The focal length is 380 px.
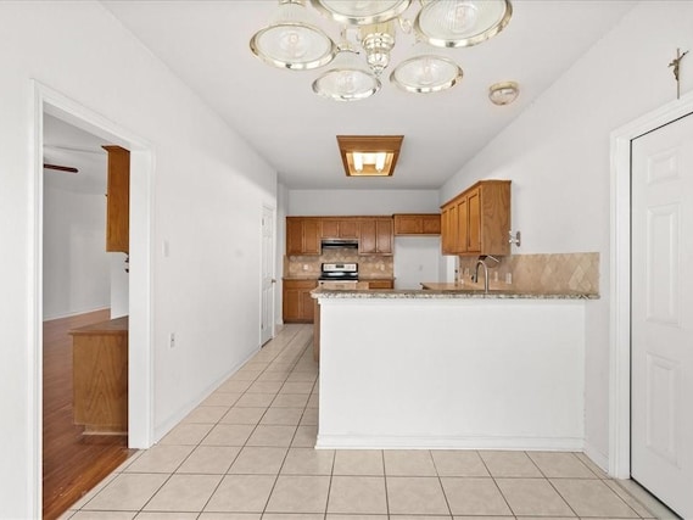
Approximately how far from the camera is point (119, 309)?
6.89m

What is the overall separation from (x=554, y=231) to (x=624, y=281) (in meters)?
0.85

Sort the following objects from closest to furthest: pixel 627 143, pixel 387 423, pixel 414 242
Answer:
pixel 627 143 → pixel 387 423 → pixel 414 242

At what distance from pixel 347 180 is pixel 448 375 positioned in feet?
15.8

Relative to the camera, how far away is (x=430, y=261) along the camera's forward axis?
7.61m

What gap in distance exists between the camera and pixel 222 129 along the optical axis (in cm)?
385

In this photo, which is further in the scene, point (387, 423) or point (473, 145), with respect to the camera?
point (473, 145)

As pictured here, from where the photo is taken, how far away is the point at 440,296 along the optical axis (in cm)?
254

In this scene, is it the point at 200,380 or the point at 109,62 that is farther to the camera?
the point at 200,380

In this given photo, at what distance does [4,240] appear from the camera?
1.58m

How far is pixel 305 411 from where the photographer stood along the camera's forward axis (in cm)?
322

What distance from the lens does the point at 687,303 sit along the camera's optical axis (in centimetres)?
180

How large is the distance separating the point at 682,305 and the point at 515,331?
3.04 ft

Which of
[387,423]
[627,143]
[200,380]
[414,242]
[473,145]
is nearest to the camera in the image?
[627,143]

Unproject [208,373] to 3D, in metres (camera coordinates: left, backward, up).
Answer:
(1.27, -3.58, -1.05)

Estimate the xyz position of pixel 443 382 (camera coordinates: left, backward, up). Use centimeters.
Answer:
(-67, -259, -84)

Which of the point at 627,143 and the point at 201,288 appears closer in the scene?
the point at 627,143

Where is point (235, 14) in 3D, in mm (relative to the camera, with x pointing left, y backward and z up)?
(618, -2163, 1378)

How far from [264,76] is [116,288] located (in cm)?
538

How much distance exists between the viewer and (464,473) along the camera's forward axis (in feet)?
7.49

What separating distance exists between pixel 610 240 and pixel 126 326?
335 centimetres

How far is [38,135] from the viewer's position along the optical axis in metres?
1.73

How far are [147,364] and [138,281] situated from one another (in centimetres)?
56
